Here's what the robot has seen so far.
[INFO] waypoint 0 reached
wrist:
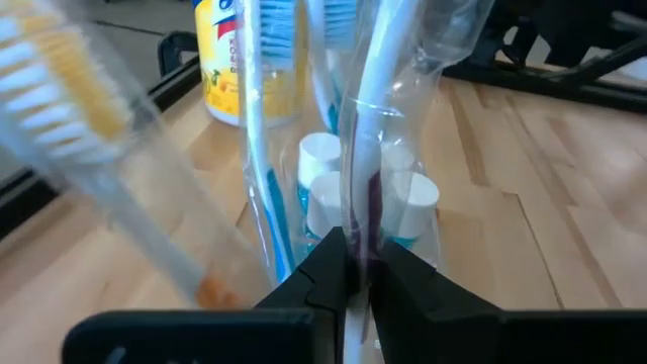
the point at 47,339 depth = 6 in
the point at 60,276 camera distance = 7 in
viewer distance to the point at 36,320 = 6 in
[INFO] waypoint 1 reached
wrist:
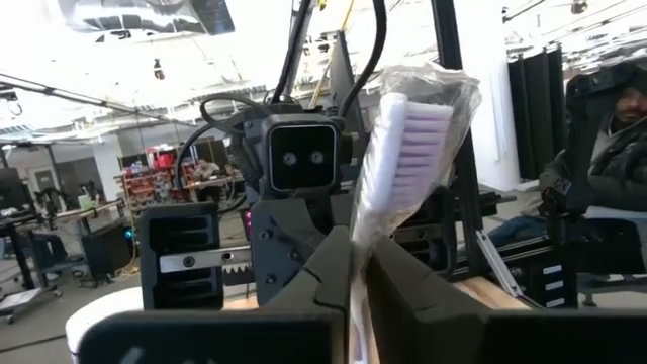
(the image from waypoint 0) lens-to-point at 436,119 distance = 16 in
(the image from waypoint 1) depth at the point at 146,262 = 7 in
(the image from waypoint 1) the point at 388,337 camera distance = 3 in
